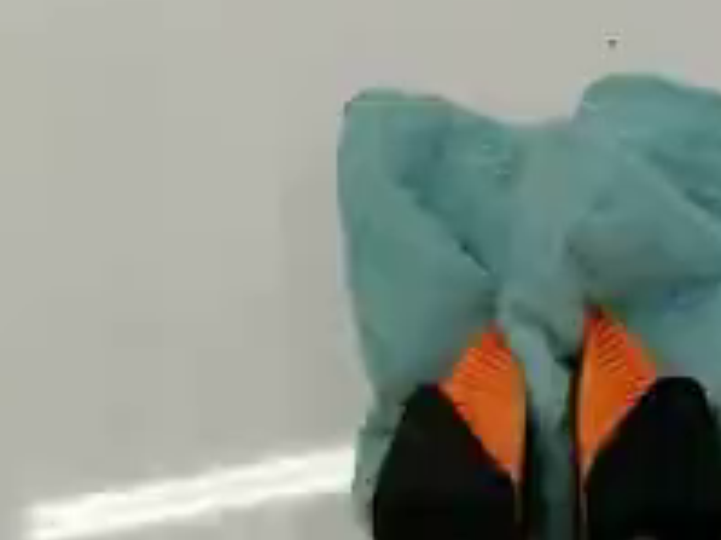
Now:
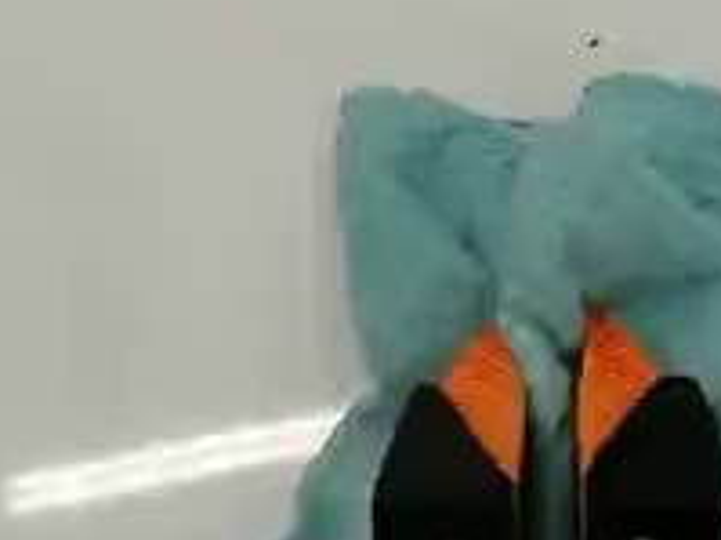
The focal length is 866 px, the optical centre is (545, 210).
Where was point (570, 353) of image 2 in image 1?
moved
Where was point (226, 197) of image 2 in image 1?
[318, 158]
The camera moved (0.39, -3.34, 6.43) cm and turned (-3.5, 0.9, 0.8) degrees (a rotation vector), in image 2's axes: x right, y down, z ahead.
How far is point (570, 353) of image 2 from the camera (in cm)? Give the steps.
Same point in image 1: it moved, so can't triangulate
Depth by eye ~ 16.9 cm
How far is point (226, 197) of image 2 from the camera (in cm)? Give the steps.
Same point in image 1: (318, 158)
Lens distortion: small
Corrected for the turn = (318, 158) rotated by (3.5, -0.9, -0.8) degrees = (301, 108)
Shift in y = 108 - 197 = -89 px
Pixels from centre = 108 - 210 = -102 px
Depth = (focal length * move down - pixels from centre * move ahead) / shift = (866 * (-3.34) - (-102) * 6.43) / (-89) = (-2892.44 - (-655.86)) / (-89) = -2236.58 / (-89) = 25.1 cm
